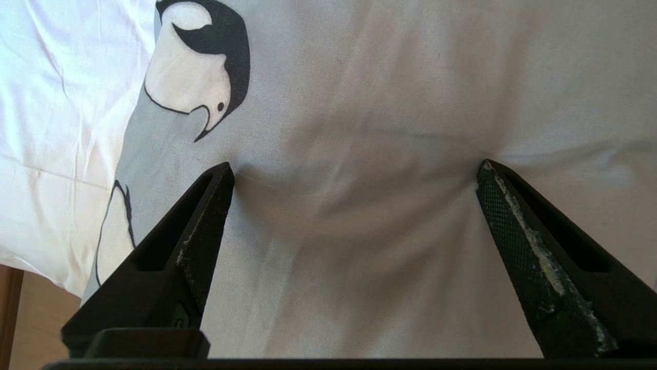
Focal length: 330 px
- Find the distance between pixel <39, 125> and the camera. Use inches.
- 15.7 inches
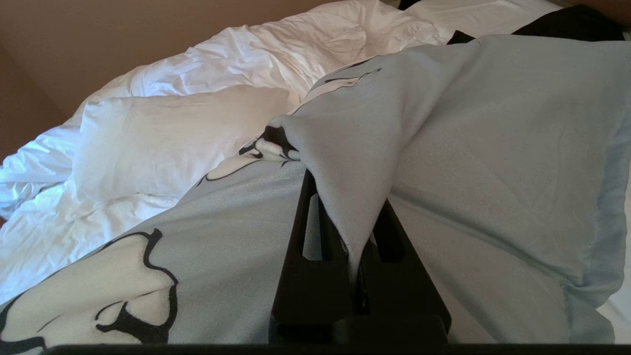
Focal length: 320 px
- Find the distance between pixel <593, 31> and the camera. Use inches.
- 37.4 inches
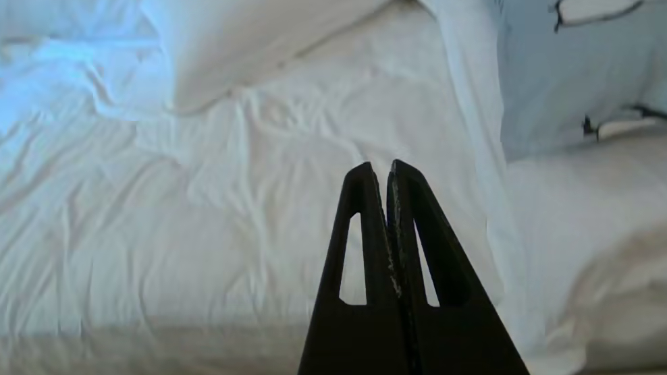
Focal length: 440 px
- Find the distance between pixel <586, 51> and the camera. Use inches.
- 16.6 inches
